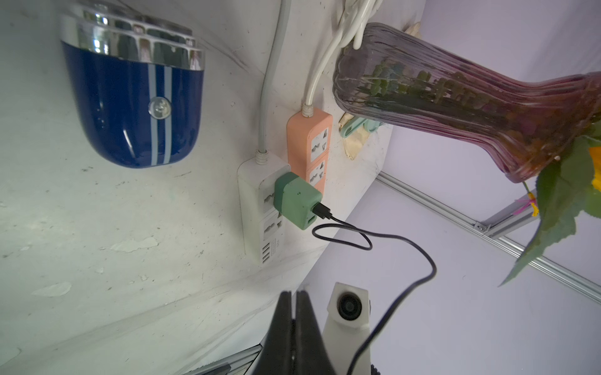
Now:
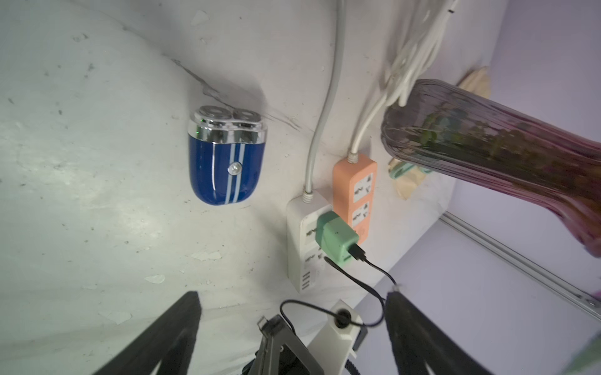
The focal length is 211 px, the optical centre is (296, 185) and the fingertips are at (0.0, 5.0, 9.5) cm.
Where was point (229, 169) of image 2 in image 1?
[151, 109]
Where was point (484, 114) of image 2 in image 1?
[430, 57]
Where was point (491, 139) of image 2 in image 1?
[436, 83]
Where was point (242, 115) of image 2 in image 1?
[161, 22]
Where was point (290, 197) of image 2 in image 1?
[241, 159]
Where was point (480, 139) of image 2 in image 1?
[427, 84]
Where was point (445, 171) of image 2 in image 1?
[394, 121]
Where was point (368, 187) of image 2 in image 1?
[324, 144]
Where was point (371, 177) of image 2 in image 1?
[326, 133]
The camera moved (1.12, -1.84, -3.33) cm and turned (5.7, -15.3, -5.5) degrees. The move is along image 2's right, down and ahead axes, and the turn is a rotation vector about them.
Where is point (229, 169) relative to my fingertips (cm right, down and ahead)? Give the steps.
In image 1: (151, 109)
Lens distortion: small
Corrected for the turn = (151, 109) rotated by (-5.7, 15.3, 5.5) degrees = (231, 131)
Parallax in y = 131 − 169 = -38 px
Pixels from centre = 131 − 185 = -54 px
Depth = (focal length × move down − pixels from centre × move ahead) ÷ parallax = (211 × (-1.84) − (-54) × (-3.33)) ÷ (-38) = (-388.24 − 179.82) ÷ (-38) = -568.06 ÷ (-38) = 14.9 cm
Right of the camera = (x − centre x) × depth ÷ focal length = (229 − 296) × 14.9 ÷ 211 = -4.7 cm
Down from the camera = (y − centre y) × depth ÷ focal length = (169 − 185) × 14.9 ÷ 211 = -1.1 cm
From the fingertips = (right, down, depth) − fingertips = (-4.7, -1.1, 14.9) − (0.0, 5.0, 9.5) = (-4.7, -6.1, 5.4) cm
Is that point where the fingertips would close? no
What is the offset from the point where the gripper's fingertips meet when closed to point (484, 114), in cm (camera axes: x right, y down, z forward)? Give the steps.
In image 1: (430, 57)
Lens distortion: small
Corrected for the turn = (430, 57) rotated by (-5.7, 15.3, 5.5) degrees = (530, 75)
Parallax in x = 530 − 484 = 46 px
Pixels from centre = 530 − 296 = 234 px
Depth = (focal length × move right − pixels from centre × move ahead) ÷ parallax = (211 × 1.12 − 234 × (-3.33)) ÷ 46 = (236.32 − (-779.22)) ÷ 46 = 1015.54 ÷ 46 = 22.1 cm
Right of the camera ≈ 19.8 cm
Down from the camera ≈ -7.0 cm
From the fingertips = (right, down, depth) − fingertips = (19.8, -7.0, 22.1) − (0.0, 5.0, 9.5) = (19.8, -12.0, 12.6) cm
Is that point where the fingertips would close? no
